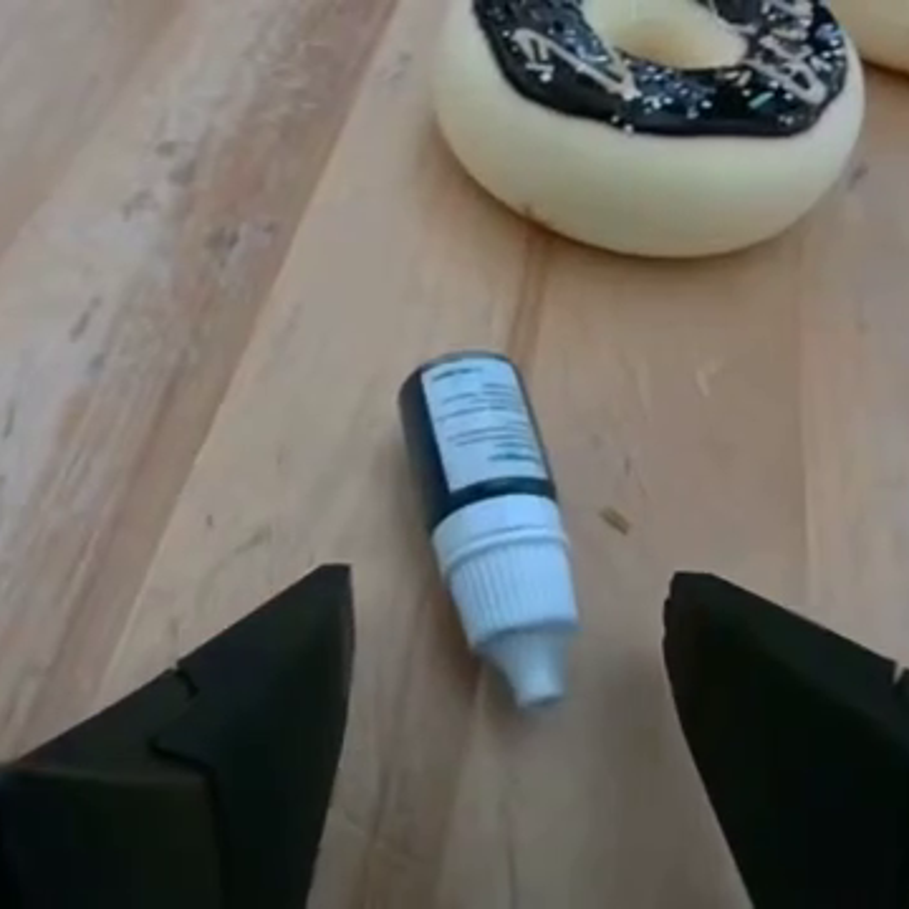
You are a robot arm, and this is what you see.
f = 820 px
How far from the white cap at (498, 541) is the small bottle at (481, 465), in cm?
1.1 centimeters

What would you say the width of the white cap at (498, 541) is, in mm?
14 millimeters

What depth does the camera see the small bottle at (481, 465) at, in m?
0.108 meters

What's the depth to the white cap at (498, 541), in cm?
10.3 centimeters

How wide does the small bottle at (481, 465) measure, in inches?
0.7 inches

